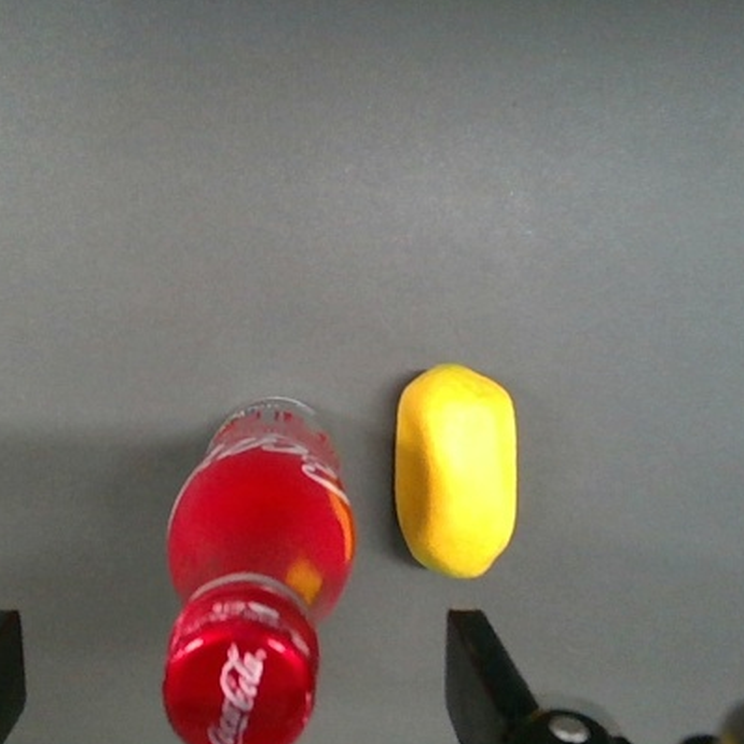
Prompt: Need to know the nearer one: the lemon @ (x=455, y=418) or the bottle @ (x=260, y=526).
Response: bottle

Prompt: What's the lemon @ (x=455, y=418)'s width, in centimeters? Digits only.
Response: 4.5

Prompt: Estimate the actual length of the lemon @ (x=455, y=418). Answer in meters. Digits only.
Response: 0.080

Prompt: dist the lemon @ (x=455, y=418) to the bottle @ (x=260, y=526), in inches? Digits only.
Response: 4.6

